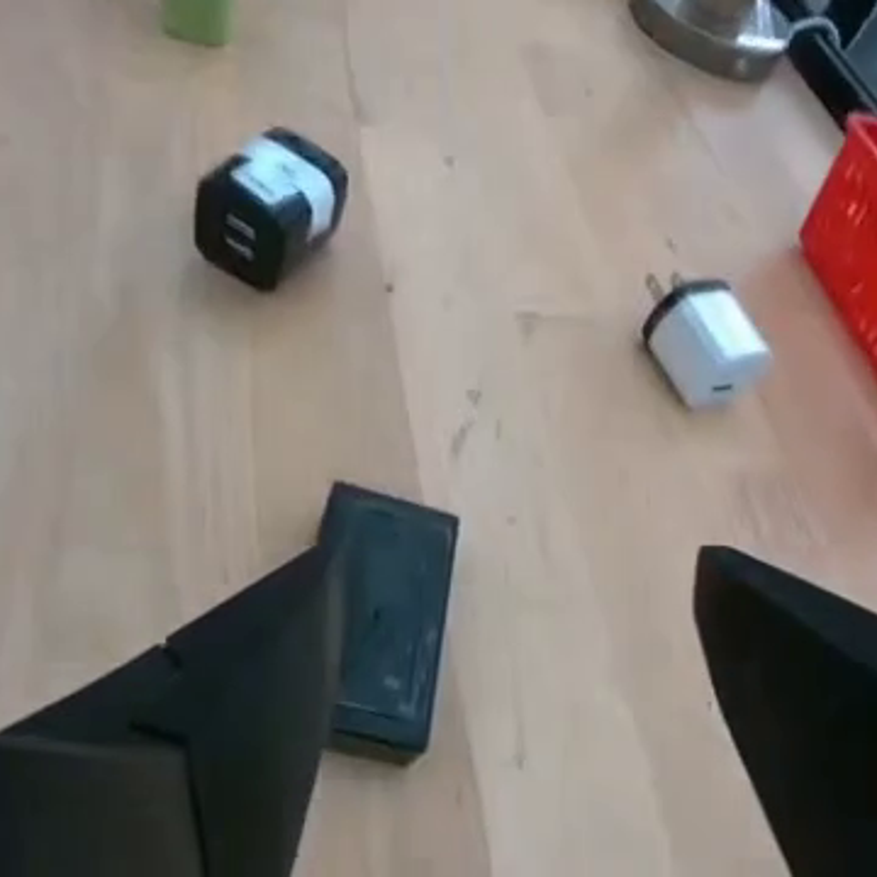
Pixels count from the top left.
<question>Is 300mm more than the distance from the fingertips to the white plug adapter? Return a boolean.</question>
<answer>true</answer>
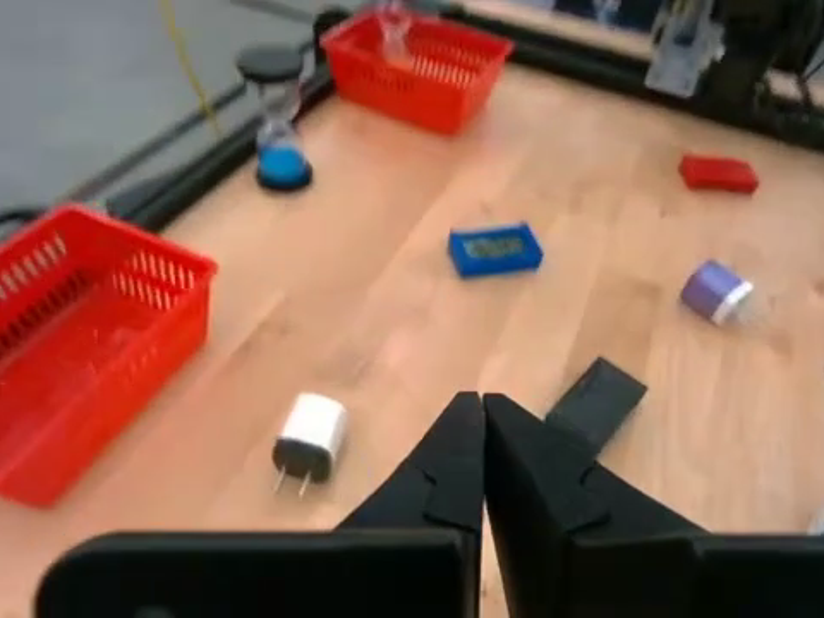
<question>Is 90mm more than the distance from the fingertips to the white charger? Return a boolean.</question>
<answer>false</answer>
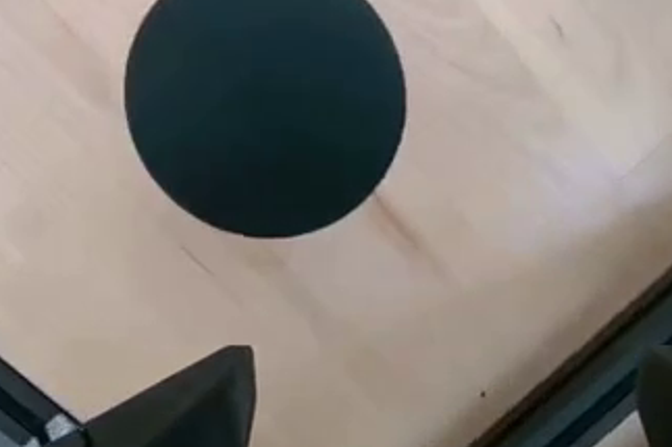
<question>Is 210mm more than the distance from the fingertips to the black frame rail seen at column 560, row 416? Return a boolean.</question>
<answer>true</answer>
